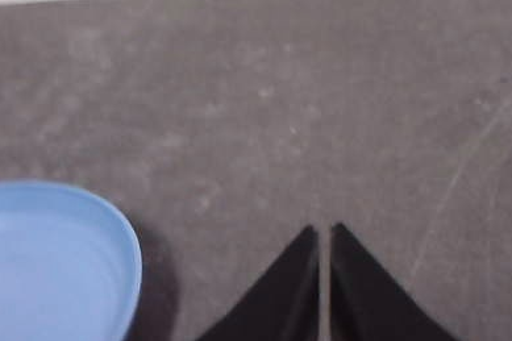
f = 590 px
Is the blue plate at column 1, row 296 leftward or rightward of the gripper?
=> left
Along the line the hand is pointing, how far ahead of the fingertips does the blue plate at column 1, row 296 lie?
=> 5.4 in
